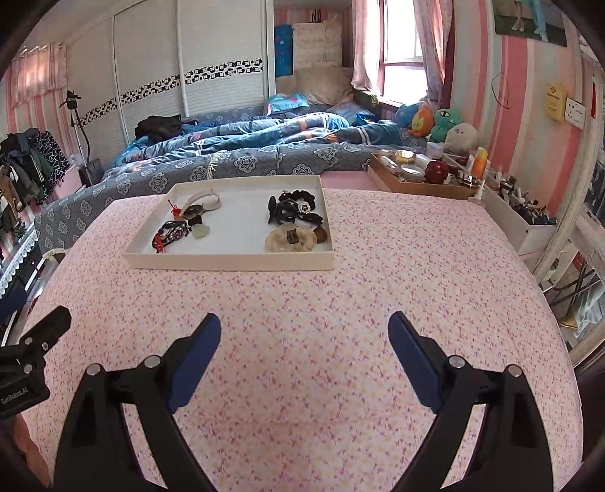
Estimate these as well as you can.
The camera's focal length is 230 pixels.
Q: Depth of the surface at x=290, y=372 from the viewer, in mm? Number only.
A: 211
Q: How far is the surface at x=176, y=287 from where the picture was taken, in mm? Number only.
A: 291
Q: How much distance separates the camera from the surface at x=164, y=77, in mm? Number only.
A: 1775
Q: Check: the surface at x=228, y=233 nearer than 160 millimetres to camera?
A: Nope.
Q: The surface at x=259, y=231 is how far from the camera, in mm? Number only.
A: 379
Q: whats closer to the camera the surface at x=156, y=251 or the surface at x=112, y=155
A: surface at x=156, y=251
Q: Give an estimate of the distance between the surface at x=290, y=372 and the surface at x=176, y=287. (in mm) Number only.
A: 197
